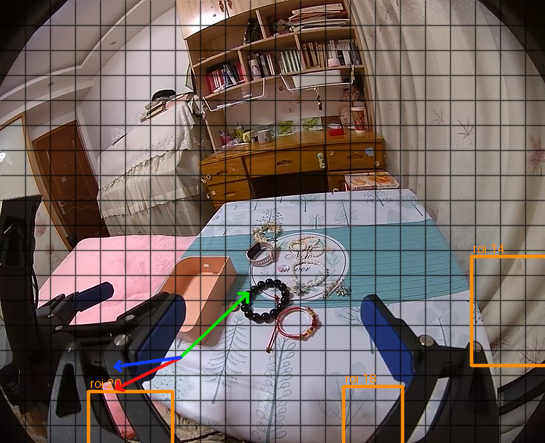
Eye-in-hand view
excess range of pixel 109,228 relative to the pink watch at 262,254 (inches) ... 55.7
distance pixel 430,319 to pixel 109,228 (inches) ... 107.0
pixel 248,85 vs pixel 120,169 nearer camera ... pixel 248,85
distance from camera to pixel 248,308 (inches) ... 13.4
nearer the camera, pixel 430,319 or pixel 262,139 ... pixel 430,319
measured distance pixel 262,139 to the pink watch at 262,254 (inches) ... 41.9
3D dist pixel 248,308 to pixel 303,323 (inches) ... 3.9
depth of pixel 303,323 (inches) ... 11.9
